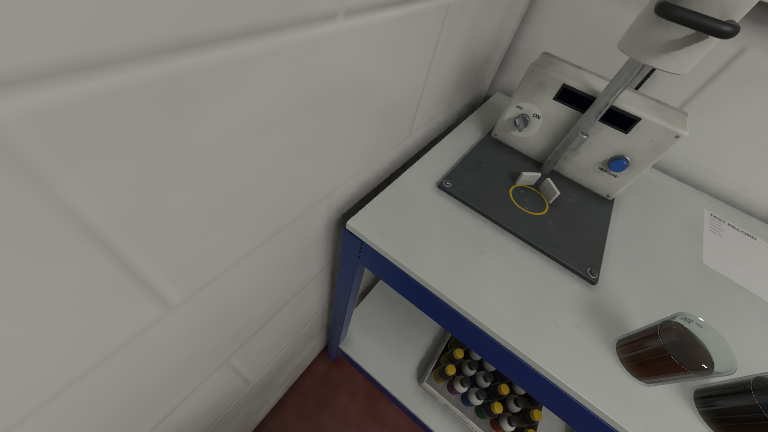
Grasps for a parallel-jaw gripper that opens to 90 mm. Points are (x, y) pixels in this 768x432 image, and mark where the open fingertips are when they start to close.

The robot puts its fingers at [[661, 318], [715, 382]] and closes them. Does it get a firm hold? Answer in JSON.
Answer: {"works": false, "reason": "slips"}

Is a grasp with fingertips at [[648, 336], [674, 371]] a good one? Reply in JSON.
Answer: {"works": false, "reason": "too_narrow"}

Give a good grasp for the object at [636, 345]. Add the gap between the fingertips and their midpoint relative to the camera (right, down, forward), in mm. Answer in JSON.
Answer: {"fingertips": [[635, 319], [688, 391]], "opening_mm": 85, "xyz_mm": [348, 173, 360]}

